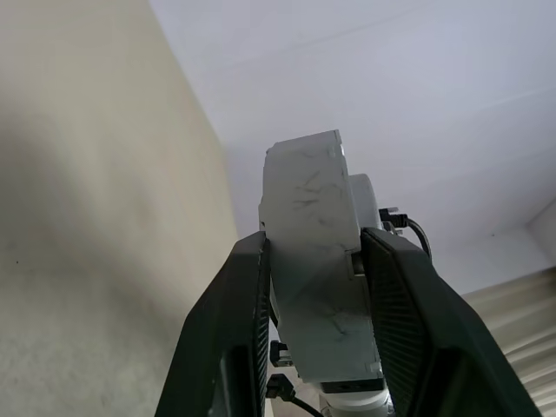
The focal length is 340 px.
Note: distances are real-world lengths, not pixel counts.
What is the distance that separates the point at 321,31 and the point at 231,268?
2.270 feet

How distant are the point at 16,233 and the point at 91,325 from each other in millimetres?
67

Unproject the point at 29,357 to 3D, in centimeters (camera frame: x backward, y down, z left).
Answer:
(-15.3, 6.6, 11.1)

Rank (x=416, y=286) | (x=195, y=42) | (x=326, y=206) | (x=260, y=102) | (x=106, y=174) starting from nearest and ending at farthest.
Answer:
(x=416, y=286) → (x=326, y=206) → (x=106, y=174) → (x=195, y=42) → (x=260, y=102)

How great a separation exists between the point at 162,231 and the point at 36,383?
198 millimetres

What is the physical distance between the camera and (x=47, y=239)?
182 mm

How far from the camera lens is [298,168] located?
10.6 centimetres

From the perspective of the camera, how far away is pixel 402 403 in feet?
0.238

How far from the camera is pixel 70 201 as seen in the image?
21.0cm

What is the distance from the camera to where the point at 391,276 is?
0.075 m

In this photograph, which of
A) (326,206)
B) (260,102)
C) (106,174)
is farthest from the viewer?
(260,102)

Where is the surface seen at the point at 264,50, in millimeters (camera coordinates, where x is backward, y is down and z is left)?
(-674, -316, 26)

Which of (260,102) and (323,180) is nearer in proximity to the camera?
(323,180)

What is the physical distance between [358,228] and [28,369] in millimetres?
158

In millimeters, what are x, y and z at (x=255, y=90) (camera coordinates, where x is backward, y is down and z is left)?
(-748, -262, 47)

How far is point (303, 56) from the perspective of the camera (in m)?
0.698

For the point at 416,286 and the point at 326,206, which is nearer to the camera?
the point at 416,286

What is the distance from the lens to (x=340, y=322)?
95 millimetres

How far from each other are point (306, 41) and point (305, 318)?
26.88 inches

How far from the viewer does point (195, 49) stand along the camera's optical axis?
2.102ft

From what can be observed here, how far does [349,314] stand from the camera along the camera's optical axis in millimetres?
94

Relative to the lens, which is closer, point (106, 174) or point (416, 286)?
point (416, 286)

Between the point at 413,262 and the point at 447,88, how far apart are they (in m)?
0.895
